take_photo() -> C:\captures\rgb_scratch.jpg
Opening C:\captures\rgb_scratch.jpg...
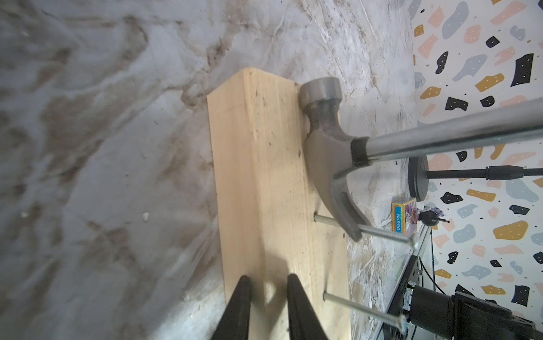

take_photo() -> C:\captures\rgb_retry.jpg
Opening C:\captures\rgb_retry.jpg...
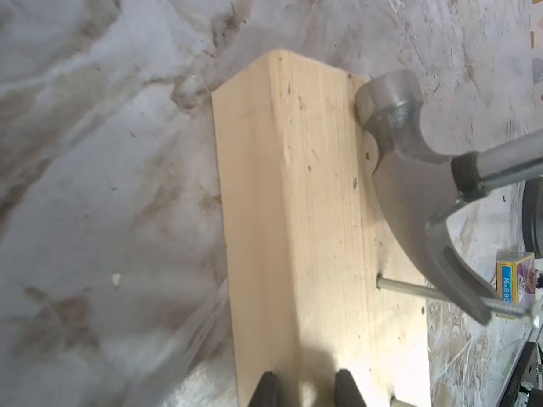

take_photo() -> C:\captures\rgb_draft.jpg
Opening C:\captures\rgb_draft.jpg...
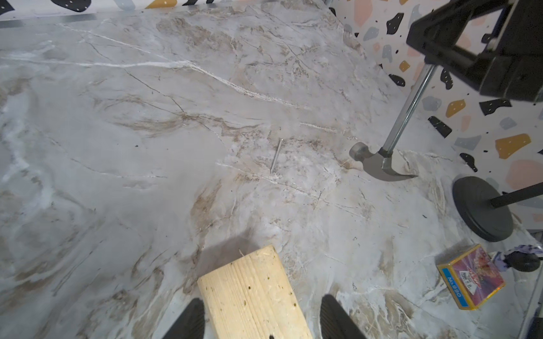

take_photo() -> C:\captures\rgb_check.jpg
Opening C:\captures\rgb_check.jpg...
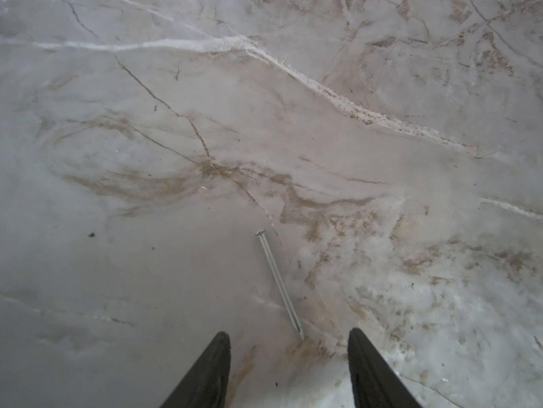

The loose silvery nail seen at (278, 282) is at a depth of 12.9cm.
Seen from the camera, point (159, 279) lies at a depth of 13.1cm.
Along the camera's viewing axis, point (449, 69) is 17.5cm out.
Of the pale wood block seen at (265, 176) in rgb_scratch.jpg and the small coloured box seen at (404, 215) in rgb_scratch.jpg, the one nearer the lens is the pale wood block.
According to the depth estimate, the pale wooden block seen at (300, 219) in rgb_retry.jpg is 8.8cm from the camera.
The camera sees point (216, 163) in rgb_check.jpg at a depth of 15.1cm.
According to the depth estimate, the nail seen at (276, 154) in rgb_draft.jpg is 32.4cm from the camera.
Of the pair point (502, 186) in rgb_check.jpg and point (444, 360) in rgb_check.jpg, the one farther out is point (502, 186) in rgb_check.jpg.
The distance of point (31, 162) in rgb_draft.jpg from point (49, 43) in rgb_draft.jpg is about 17.2cm.
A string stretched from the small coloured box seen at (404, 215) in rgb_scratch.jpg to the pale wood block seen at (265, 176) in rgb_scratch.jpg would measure 33.3cm.
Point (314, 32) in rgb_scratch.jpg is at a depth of 18.2cm.
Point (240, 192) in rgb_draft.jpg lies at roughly 27.9cm from the camera.
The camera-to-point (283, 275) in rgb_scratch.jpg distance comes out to 9.3cm.
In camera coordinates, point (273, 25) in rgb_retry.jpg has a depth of 13.4cm.
